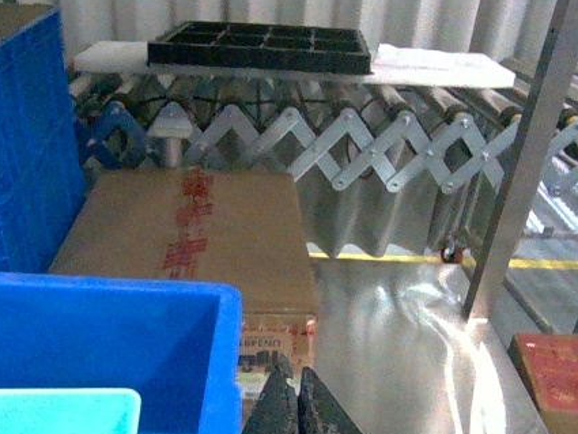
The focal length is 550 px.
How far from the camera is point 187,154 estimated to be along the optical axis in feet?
3.471

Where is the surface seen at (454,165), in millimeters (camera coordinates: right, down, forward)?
(330, -102, 1137)

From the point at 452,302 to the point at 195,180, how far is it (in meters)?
0.520

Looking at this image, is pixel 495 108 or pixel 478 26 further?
pixel 478 26

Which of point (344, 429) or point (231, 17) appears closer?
point (344, 429)

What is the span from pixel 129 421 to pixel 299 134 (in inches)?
29.73

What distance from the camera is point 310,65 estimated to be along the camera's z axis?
1141 millimetres

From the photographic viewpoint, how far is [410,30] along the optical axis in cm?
154.1

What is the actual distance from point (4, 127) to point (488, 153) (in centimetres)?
84.7

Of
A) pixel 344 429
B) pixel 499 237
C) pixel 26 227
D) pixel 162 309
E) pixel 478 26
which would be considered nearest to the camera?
pixel 344 429

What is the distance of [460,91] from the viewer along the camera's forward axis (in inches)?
46.40

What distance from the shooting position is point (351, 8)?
1540 mm

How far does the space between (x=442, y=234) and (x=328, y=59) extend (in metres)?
0.845

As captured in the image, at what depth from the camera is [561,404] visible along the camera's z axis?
35.62 inches

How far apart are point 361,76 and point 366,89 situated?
0.092ft

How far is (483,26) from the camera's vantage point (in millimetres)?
1540

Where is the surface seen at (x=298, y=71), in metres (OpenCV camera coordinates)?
(0.016, -0.297, 1.147)

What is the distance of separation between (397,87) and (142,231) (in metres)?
0.628

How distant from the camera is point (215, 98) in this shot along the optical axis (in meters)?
1.093

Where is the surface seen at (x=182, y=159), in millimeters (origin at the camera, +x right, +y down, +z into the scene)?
(-208, -111, 1058)

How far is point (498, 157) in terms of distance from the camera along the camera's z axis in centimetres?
109.5

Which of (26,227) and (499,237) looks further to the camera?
(499,237)

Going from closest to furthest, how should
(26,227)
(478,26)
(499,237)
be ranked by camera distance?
(26,227) → (499,237) → (478,26)
